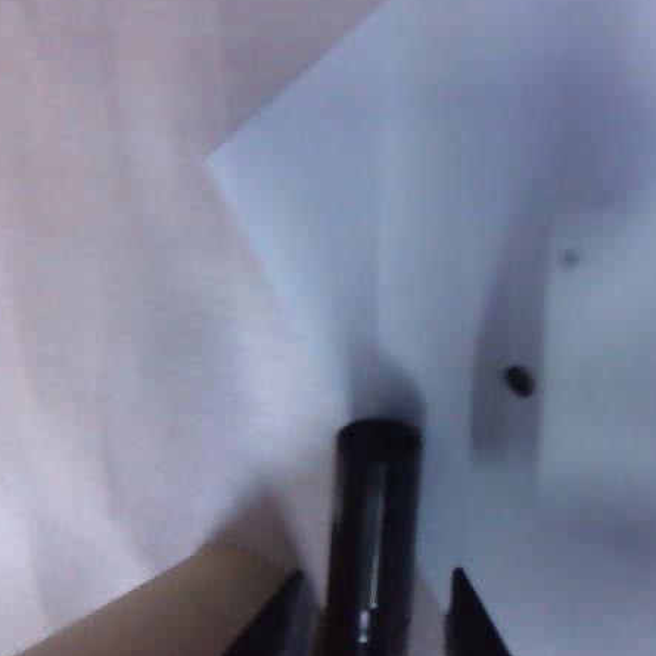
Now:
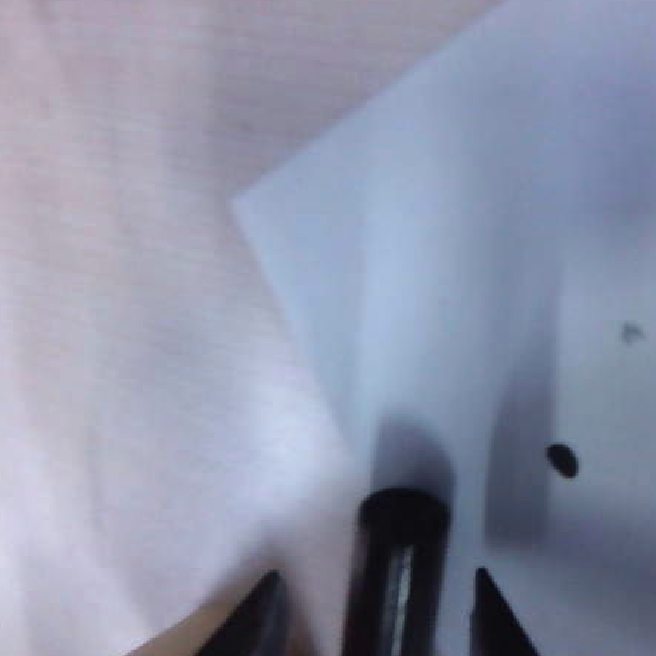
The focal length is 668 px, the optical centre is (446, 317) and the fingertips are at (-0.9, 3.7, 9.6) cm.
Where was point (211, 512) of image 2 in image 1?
[206, 456]
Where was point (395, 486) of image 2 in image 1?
[370, 417]
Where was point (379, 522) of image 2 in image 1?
[355, 449]
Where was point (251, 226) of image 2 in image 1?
[222, 179]
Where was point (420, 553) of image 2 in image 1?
[393, 469]
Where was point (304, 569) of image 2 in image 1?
[293, 503]
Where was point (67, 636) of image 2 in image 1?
[75, 589]
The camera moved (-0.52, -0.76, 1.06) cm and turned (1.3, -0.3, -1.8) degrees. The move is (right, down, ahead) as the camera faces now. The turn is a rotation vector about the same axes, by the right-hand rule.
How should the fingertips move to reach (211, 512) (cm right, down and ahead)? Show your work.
Same point in image 1: (206, 456)
Lens distortion: small
Without the rotation = (206, 456) rotated by (-1.3, 0.3, 1.8) degrees = (204, 464)
Disparity in y = 464 - 512 = -48 px
Pixels from centre = 464 - 317 = 147 px
Depth = (focal length * move down - pixels from centre * move ahead) / disparity = (668 * (-0.76) - 147 * 1.06) / (-48) = (-507.68 - 155.82) / (-48) = -663.5 / (-48) = 13.8 cm
Right of the camera = (x - centre x) * depth / focal length = (211 - 446) * 13.8 / 668 = -4.9 cm
Down from the camera = (y - centre y) * depth / focal length = (512 - 317) * 13.8 / 668 = 4.0 cm
From the fingertips = (right, down, depth) - fingertips = (-4.9, 4.0, 13.8) - (-0.9, 3.7, 9.6) = (-4.0, 0.3, 4.2) cm
Between the fingers? no
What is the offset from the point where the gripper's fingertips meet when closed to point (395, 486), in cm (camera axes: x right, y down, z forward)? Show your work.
Same point in image 1: (370, 417)
Lens distortion: small
Without the rotation = (370, 417) rotated by (-1.3, 0.3, 1.8) degrees = (370, 430)
Disparity in y = 430 - 486 = -56 px
Pixels from centre = 430 - 317 = 113 px
Depth = (focal length * move down - pixels from centre * move ahead) / disparity = (668 * (-0.76) - 113 * 1.06) / (-56) = (-507.68 - 119.78) / (-56) = -627.46 / (-56) = 11.2 cm
Right of the camera = (x - centre x) * depth / focal length = (395 - 446) * 11.2 / 668 = -0.9 cm
Down from the camera = (y - centre y) * depth / focal length = (486 - 317) * 11.2 / 668 = 2.8 cm
From the fingertips = (right, down, depth) - fingertips = (-0.9, 2.8, 11.2) - (-0.9, 3.7, 9.6) = (0.0, -0.9, 1.6) cm
Between the fingers? no
